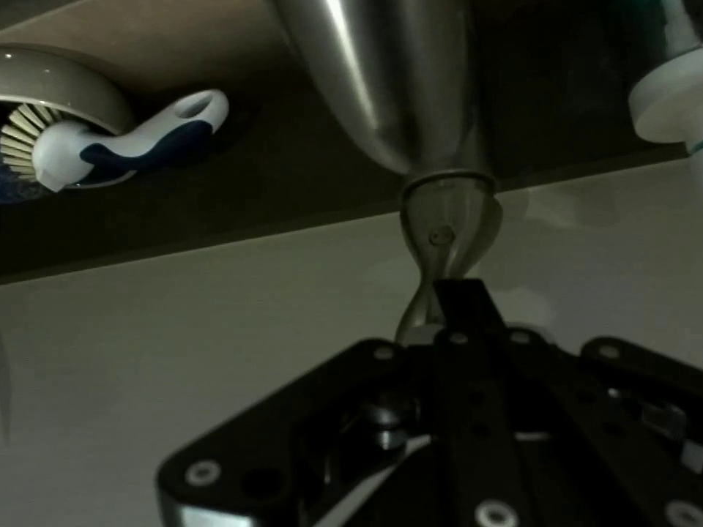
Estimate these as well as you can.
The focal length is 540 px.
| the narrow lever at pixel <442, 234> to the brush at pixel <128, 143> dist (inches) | 9.5 |
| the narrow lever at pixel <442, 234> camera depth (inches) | 9.5 |
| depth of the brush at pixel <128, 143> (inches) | 14.5 |
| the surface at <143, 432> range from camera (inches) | 16.0 |
